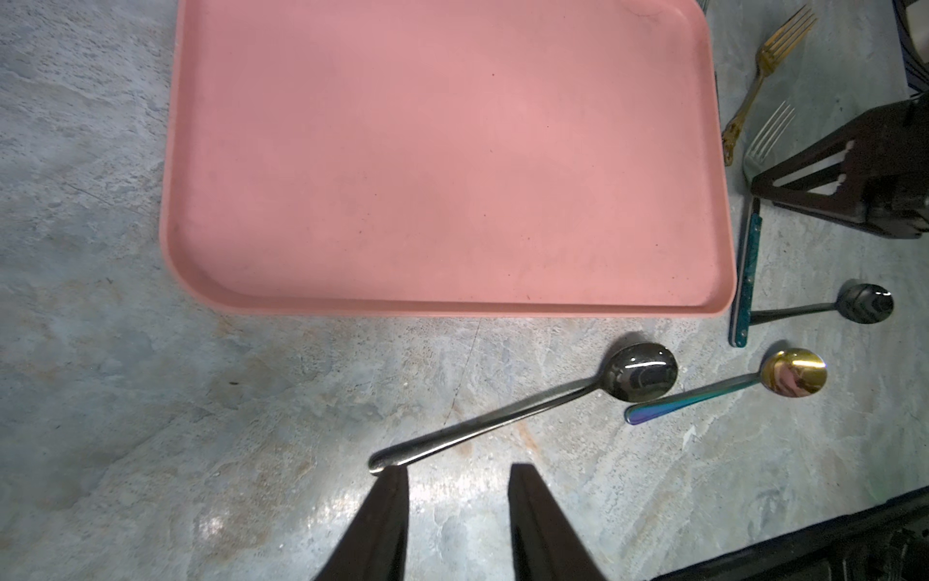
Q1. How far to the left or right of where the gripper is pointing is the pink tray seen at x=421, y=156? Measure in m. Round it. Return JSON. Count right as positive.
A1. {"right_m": -0.02}

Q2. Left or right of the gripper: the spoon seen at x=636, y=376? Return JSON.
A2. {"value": "right"}

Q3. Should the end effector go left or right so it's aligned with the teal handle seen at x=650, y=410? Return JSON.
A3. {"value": "right"}

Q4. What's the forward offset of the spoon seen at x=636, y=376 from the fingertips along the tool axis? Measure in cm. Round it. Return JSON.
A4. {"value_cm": 11}

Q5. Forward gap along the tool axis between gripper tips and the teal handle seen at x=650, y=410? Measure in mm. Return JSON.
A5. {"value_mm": 112}

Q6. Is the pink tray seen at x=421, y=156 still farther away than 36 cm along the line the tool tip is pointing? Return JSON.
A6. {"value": false}

